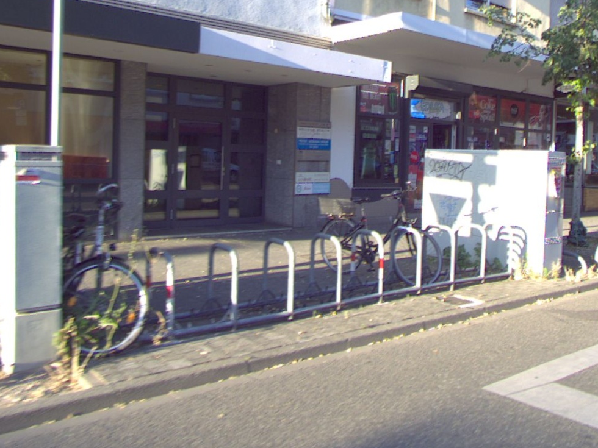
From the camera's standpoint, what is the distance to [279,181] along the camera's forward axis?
11.9 m

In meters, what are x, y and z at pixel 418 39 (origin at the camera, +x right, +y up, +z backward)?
(2.41, 3.56, -11.88)

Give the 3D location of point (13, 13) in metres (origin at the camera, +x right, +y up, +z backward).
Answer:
(-3.21, 2.27, -6.58)

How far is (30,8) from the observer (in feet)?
21.9

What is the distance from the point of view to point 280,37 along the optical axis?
11.0 meters

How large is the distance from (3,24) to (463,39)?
8473 mm

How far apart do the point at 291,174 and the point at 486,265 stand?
4571 millimetres

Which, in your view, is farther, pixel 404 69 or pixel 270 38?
pixel 404 69

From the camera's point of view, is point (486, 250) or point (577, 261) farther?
point (577, 261)

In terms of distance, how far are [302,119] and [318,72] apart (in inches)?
53.4

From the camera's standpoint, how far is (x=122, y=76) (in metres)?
9.20

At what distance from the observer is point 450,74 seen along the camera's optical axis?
14.2m

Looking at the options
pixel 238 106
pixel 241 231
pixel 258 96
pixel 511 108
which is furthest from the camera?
pixel 511 108

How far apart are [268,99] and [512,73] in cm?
740

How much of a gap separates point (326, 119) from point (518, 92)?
6.99 meters

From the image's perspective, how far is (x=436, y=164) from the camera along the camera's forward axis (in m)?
9.24

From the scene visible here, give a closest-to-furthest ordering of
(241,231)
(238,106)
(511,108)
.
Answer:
(241,231), (238,106), (511,108)

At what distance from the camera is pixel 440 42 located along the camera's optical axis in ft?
39.7

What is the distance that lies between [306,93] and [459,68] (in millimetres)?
4909

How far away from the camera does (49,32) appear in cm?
729

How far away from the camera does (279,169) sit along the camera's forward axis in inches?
471

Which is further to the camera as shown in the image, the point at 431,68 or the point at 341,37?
the point at 431,68

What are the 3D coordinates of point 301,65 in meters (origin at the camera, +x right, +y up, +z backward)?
(0.05, 2.44, -9.51)
